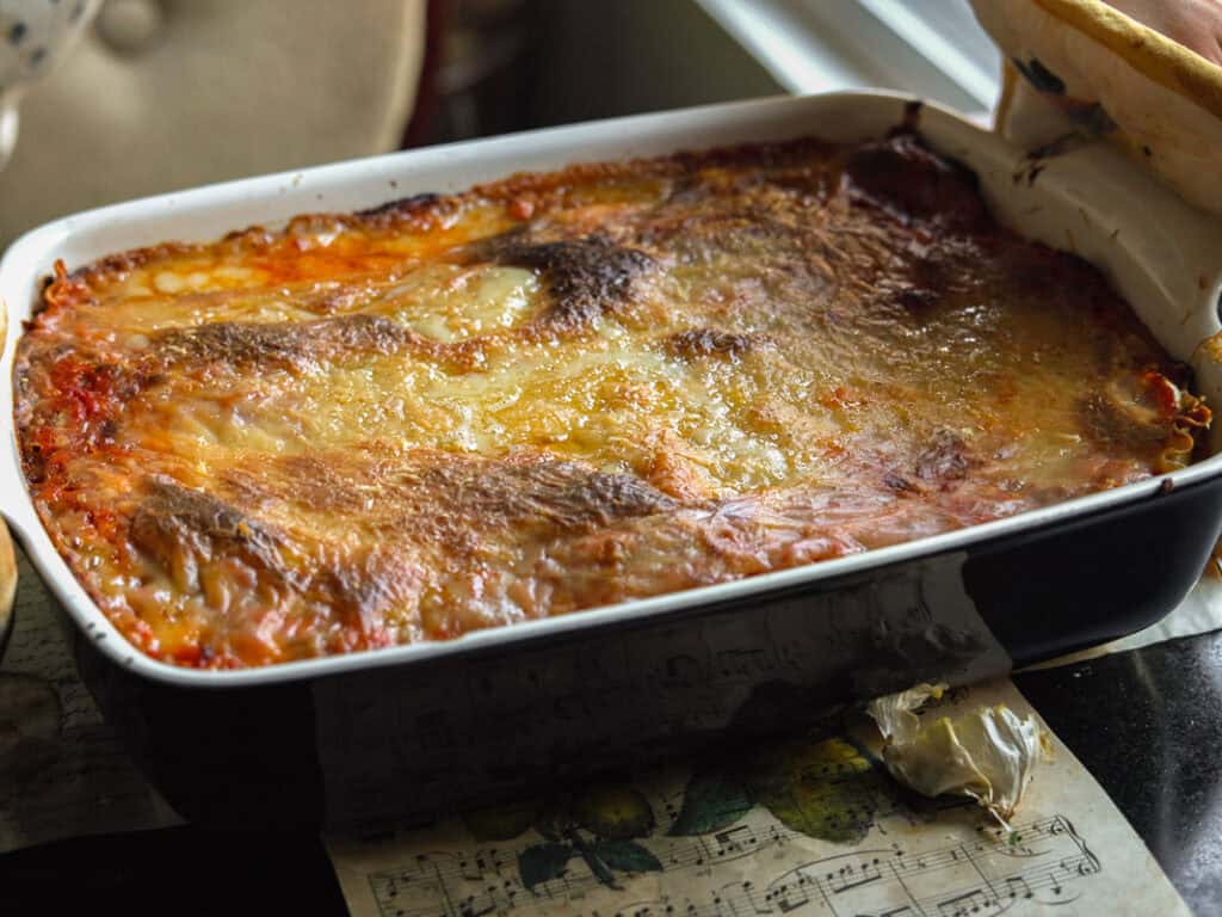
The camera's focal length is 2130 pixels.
### how about the spot at <759, 171>, is it farther than 33 centimeters from the camera
True or false?
true

### depth from camera for the spot at <917, 620>
48.1 centimeters

### Distance of the golden brown cheese crust seen at <572, 397> from the lens?
54.9 centimeters

### The spot at <43, 740> or the spot at <255, 296>: which one is farther away from the camera?
the spot at <255, 296>

### What is the direct line distance between the golden brown cheese crust seen at <572, 397> and the spot at <255, 296>?
10.2 centimeters

### Quick check: how far is the spot at <759, 171> from the spot at <43, 740>?
28.4 centimeters

